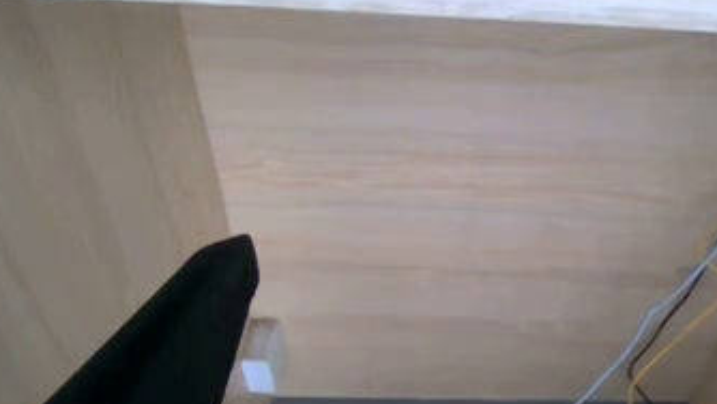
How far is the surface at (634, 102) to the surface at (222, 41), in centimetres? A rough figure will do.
Around 46 cm, point to point.

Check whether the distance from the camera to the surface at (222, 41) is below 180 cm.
Yes

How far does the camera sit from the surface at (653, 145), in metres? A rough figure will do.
Somewhere near 0.84 m.

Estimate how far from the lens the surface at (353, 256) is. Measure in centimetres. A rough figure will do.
100 cm or so.

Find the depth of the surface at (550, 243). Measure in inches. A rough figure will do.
Around 38 in.

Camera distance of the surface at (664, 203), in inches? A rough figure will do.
Maybe 35 in.

